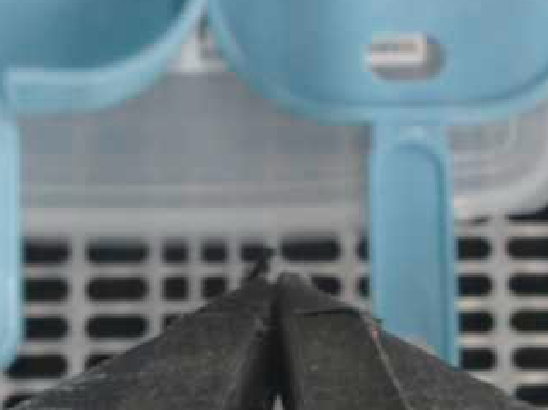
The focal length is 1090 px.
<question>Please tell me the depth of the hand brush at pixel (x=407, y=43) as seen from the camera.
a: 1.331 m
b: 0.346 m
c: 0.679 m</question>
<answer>b: 0.346 m</answer>
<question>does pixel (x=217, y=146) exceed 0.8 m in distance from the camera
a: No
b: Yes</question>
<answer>a: No</answer>
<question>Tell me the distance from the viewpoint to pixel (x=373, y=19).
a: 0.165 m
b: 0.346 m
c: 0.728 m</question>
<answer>b: 0.346 m</answer>
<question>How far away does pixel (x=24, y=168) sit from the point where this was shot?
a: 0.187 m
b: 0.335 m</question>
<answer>b: 0.335 m</answer>
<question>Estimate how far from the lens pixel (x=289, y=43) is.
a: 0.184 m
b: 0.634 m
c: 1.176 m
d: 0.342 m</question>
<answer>d: 0.342 m</answer>
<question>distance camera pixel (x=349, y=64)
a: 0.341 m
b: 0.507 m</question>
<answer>a: 0.341 m</answer>
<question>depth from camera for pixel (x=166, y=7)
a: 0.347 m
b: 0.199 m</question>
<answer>a: 0.347 m</answer>
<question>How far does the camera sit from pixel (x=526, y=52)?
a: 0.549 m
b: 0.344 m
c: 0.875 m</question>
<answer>b: 0.344 m</answer>
